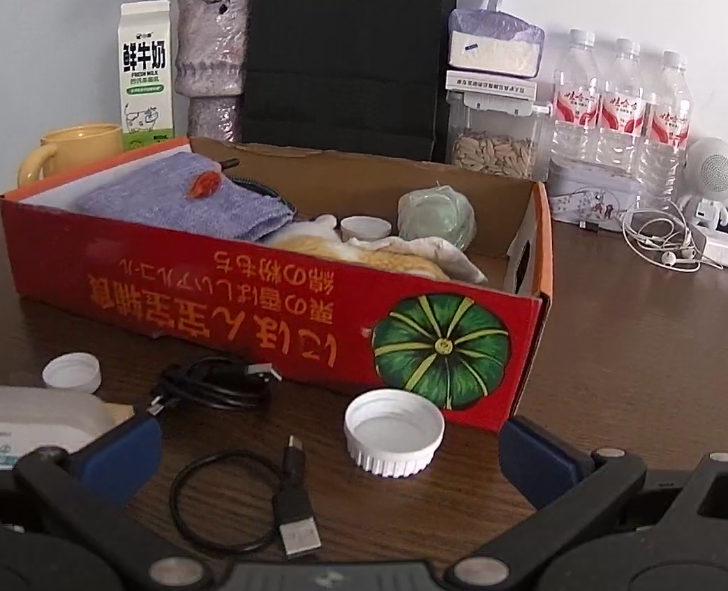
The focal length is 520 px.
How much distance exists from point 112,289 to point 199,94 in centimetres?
47.1

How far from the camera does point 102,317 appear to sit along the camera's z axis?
282mm

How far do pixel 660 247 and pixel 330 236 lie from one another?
15.40 inches

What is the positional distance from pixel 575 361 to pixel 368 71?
0.44m

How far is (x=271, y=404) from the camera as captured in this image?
237 mm

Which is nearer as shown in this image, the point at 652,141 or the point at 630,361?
the point at 630,361

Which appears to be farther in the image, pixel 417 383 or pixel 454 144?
pixel 454 144

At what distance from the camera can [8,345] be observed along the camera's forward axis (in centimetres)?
25.4

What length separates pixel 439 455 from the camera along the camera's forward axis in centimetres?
21.7

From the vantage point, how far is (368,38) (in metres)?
0.56

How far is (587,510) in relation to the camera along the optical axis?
0.07 metres

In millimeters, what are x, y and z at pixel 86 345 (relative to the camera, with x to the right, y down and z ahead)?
(-157, 29, 264)

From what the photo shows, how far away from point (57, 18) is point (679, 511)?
3.761ft

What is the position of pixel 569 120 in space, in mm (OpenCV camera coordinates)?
(256, -216, 583)

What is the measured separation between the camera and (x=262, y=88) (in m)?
0.63

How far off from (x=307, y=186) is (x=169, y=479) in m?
0.32

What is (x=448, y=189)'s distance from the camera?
1.231 ft

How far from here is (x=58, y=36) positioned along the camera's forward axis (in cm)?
81.4

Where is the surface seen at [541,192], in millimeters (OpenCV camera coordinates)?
(128, -73, 352)

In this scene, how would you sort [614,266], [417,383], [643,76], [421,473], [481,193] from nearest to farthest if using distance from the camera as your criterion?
[421,473] < [417,383] < [481,193] < [614,266] < [643,76]

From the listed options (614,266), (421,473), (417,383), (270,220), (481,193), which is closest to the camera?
(421,473)

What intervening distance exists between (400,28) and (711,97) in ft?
1.41

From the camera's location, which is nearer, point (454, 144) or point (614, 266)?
point (614, 266)
